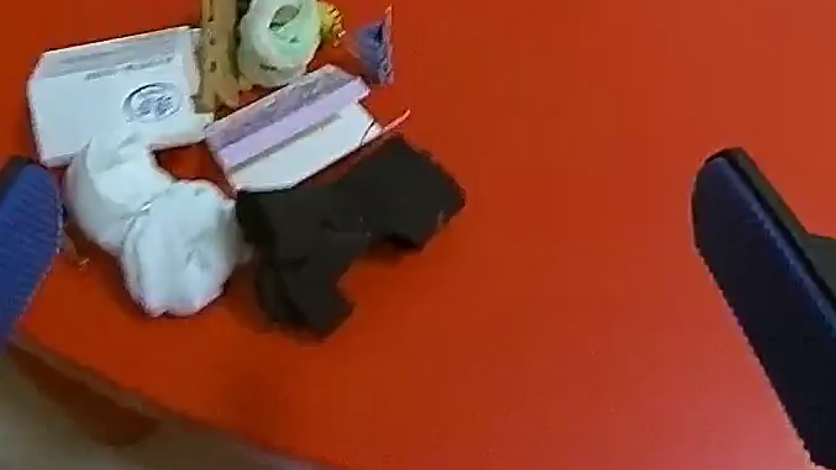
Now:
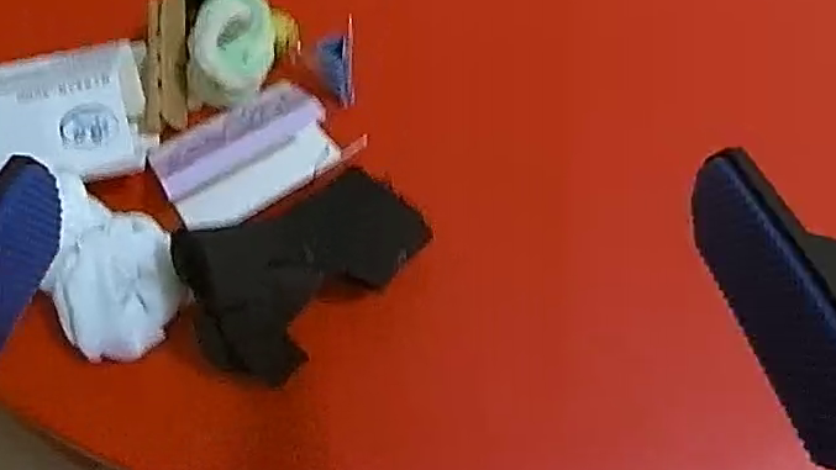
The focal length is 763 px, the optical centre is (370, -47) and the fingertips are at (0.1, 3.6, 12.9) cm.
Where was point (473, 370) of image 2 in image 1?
[504, 323]
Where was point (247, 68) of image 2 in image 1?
[295, 51]
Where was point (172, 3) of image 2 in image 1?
out of view
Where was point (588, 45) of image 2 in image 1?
[606, 34]
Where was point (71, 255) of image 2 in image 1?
[140, 217]
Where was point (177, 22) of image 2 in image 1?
[228, 10]
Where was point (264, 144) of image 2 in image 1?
[312, 120]
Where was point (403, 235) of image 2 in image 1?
[441, 200]
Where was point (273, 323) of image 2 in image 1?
[325, 278]
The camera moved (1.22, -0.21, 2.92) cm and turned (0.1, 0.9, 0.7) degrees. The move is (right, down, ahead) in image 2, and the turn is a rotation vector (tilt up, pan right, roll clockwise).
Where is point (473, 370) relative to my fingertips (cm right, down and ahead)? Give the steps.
Match in image 1: (504, 323)
Lens distortion: too large to triangulate
Depth ~ 21.4 cm
Right of the camera ~ 3.3 cm
Down from the camera ~ 13.2 cm
From the fingertips = (right, down, depth) - fingertips = (3.3, 13.2, 21.4) - (0.1, 3.6, 12.9) = (3.2, 9.6, 8.5) cm
If I closed now, would that point be between the fingertips? no
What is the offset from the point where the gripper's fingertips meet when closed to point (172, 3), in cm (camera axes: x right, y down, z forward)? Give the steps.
Match in image 1: out of view, so can't triangulate
Depth ~ 31.3 cm
Right of the camera ~ -8.4 cm
Down from the camera ~ 2.1 cm
From the fingertips = (right, down, depth) - fingertips = (-8.4, 2.1, 31.3) - (0.1, 3.6, 12.9) = (-8.5, -1.5, 18.4) cm
If I closed now, would that point be between the fingertips? no
